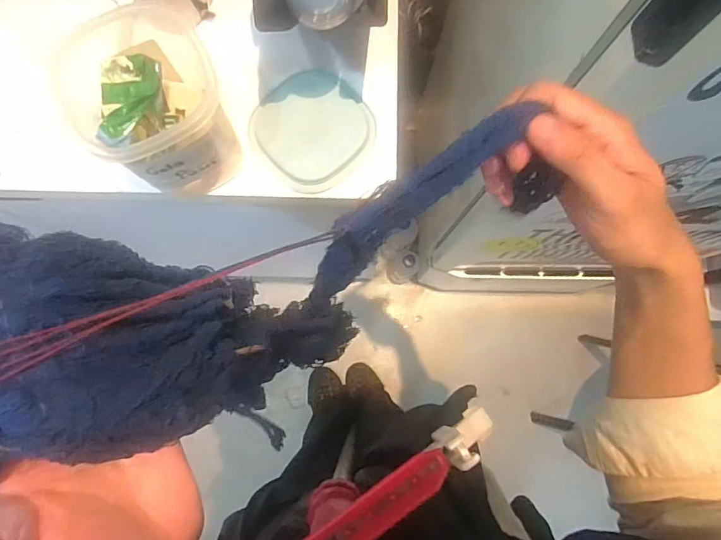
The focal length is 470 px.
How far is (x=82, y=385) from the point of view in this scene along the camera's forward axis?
0.20 meters

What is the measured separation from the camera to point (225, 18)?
600mm

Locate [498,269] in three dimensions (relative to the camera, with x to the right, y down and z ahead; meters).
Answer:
(0.351, -0.002, 1.205)

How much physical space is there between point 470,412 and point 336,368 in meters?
1.14

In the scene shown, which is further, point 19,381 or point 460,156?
point 460,156

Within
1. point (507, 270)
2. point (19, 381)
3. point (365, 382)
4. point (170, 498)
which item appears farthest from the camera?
point (365, 382)

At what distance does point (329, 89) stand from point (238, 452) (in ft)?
3.89

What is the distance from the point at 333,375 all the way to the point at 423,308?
34.4cm

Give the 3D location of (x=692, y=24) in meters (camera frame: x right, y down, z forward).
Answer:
(0.195, -0.144, 0.277)

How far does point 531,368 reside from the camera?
1405 millimetres

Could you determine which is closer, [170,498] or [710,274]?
[170,498]

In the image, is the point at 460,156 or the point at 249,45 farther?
the point at 249,45

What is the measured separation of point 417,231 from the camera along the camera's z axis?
4.428 ft

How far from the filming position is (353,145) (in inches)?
21.95

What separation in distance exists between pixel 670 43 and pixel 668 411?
0.775 feet

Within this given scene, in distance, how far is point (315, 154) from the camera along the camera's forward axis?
0.55m

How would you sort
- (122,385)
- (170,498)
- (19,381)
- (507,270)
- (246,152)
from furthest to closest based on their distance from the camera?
1. (507,270)
2. (246,152)
3. (170,498)
4. (122,385)
5. (19,381)

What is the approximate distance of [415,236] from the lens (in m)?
1.37

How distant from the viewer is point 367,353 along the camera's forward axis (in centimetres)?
144.7

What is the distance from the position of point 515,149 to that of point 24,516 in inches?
11.12

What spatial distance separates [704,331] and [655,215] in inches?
3.81

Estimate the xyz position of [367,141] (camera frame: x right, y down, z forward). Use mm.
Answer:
(8, -153, 565)

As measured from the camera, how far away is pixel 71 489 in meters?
0.21
